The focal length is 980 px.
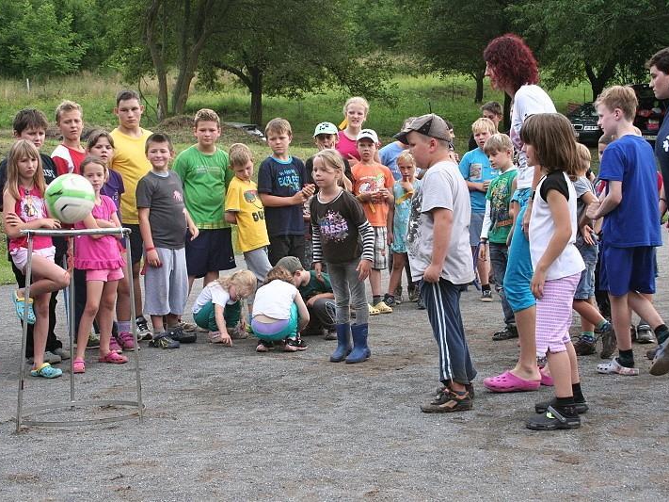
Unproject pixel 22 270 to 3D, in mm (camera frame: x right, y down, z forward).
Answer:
(-2532, 160, 7918)

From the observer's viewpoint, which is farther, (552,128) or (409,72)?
(409,72)

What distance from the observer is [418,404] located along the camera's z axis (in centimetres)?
640

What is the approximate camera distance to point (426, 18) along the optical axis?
44100 mm

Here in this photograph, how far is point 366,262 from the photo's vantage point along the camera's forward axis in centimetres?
767

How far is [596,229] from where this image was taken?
8.03 metres

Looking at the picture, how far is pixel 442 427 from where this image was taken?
5786 mm

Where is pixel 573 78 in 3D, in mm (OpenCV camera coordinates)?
(9528, -6865, 38983)

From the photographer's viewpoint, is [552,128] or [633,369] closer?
[552,128]

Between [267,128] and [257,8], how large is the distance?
111 ft

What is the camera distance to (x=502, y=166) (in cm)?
892

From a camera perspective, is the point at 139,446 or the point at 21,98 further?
the point at 21,98

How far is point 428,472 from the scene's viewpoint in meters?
4.88

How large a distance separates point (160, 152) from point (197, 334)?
1869 mm

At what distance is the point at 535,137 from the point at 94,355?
15.1ft

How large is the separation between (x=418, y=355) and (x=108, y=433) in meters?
3.00

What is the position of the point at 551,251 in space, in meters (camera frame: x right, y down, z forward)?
(1.27, 0.01, 5.71)

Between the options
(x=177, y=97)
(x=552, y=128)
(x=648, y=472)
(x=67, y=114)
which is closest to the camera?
(x=648, y=472)

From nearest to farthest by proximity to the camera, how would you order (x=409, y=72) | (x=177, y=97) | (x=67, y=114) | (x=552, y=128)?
(x=552, y=128) < (x=67, y=114) < (x=177, y=97) < (x=409, y=72)

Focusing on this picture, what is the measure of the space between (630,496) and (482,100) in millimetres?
46740

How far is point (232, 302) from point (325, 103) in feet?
133

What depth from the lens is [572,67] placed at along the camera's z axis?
3467 centimetres

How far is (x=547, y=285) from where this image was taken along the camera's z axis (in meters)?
5.82
